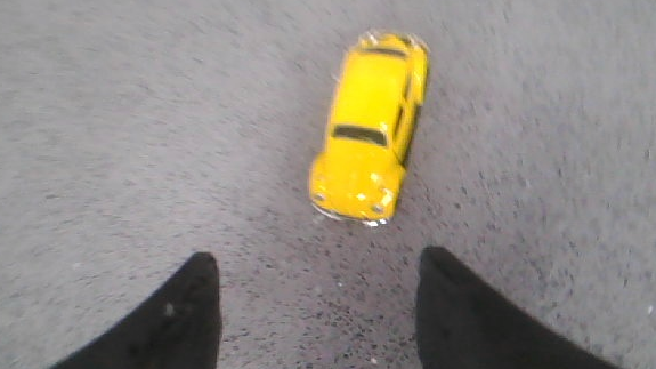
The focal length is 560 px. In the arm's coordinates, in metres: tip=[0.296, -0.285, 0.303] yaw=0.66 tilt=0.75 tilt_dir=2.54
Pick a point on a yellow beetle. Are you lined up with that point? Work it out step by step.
Yellow beetle: pixel (359, 168)
Spot straight below the gripper: (400, 346)
Gap right in the picture: about -0.015 m
Gap up in the picture: about 0.084 m
Picture right, in the arm's axes = (cos(yaw), sin(yaw)) = (cos(0.66), sin(0.66)) = (0.790, 0.613)
Picture up, in the arm's axes = (-sin(yaw), cos(yaw)) = (-0.613, 0.790)
Move = gap right * picture right + gap up * picture up = -0.015 * (0.790, 0.613) + 0.084 * (-0.613, 0.790) = (-0.063, 0.057) m
Target = tip + move = (0.296, -0.285) + (-0.063, 0.057) = (0.233, -0.228) m
Distance to move = sqrt((-0.063)^2 + 0.057^2) = 0.085 m
Lined up (within 0.02 m)? 0.085 >= 0.02, so no
